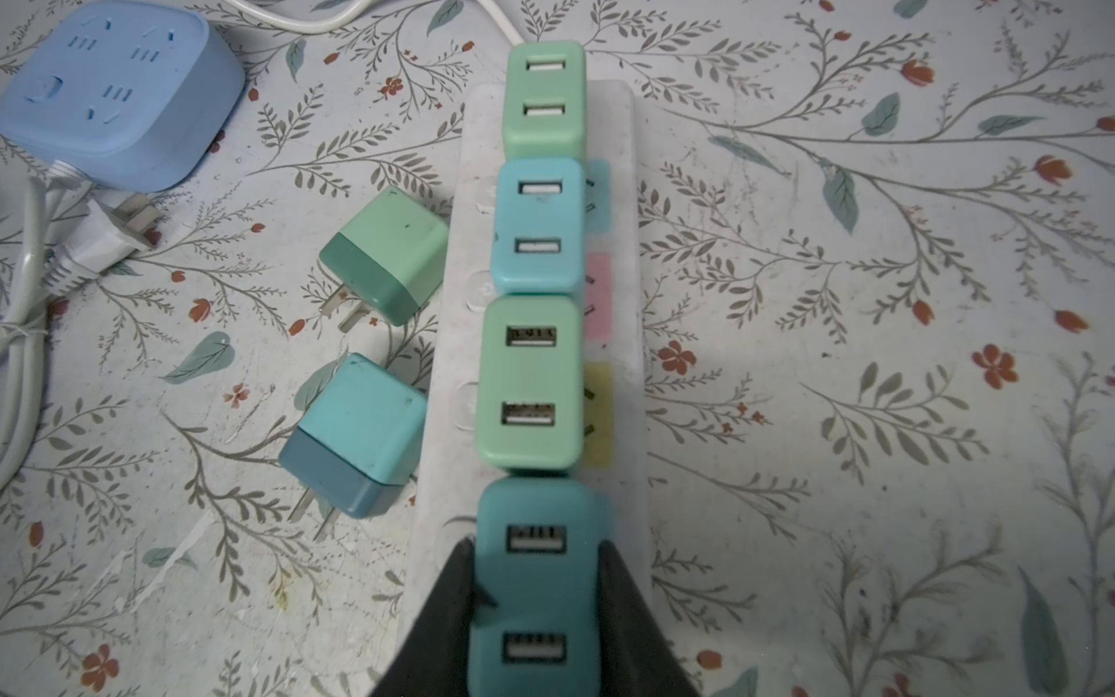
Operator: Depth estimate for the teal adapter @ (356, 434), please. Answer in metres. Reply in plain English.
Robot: Roughly 0.142 meters.
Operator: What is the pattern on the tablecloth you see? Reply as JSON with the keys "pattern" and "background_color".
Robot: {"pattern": "floral with leafy branches", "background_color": "white"}
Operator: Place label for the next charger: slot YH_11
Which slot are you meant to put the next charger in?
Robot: Slot YH_11
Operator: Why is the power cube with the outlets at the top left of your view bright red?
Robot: It isn't red; the power cube at the top left is light blue.
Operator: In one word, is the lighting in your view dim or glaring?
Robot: Dim
